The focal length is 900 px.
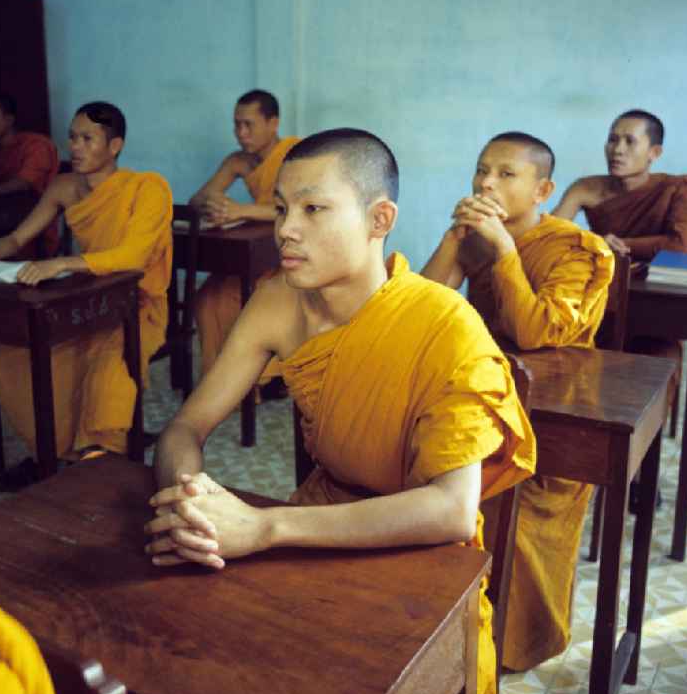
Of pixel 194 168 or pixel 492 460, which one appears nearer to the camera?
pixel 492 460

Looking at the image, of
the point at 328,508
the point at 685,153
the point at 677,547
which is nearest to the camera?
the point at 328,508

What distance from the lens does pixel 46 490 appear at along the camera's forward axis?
1417 millimetres

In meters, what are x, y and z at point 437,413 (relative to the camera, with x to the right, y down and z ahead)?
(0.15, 0.11, 1.42)

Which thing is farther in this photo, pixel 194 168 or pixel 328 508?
pixel 194 168

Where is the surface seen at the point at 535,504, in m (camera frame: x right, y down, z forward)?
(0.49, 0.40, 2.27)

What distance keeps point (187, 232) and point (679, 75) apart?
2817mm

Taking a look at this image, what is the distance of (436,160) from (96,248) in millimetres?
2513

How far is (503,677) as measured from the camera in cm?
224

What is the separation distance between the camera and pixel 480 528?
158 centimetres

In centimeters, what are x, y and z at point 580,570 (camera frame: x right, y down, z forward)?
(73, 69, 276)

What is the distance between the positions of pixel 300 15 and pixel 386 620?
509 cm

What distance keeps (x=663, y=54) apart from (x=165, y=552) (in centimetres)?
454

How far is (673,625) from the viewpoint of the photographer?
2.46 meters

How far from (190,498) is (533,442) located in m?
0.62

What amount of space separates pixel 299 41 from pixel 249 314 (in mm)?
4272

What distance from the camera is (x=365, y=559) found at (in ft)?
4.05

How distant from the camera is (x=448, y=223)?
551 centimetres

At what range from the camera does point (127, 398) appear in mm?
3360

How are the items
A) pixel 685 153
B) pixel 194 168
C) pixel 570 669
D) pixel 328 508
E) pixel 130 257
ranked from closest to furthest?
pixel 328 508 < pixel 570 669 < pixel 130 257 < pixel 685 153 < pixel 194 168

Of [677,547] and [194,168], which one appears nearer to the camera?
[677,547]

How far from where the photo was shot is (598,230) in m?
4.18

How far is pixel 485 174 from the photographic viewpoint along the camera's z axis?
262 centimetres
